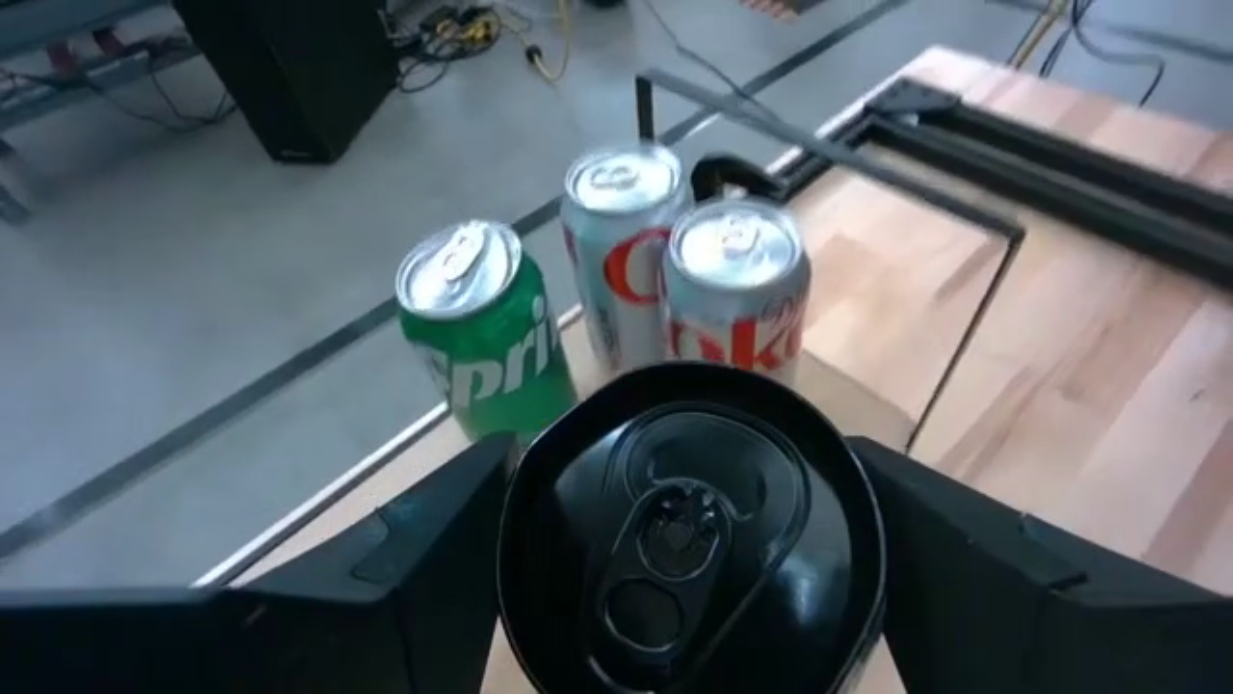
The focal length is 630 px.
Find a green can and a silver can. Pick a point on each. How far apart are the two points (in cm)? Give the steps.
Green can: at (472, 297), depth ≈ 25.1 cm
Silver can: at (738, 270), depth ≈ 24.7 cm
Offset in the image plane ≈ 10.7 cm
Depth offset = 25.1 − 24.7 = 0.4 cm
Total distance = √(offset in the image plane² + depth offset²) = √(10.7² + 0.4²) = 10.7 cm
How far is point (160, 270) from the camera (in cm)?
187.9
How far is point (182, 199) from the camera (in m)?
2.10
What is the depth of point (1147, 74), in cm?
196.0
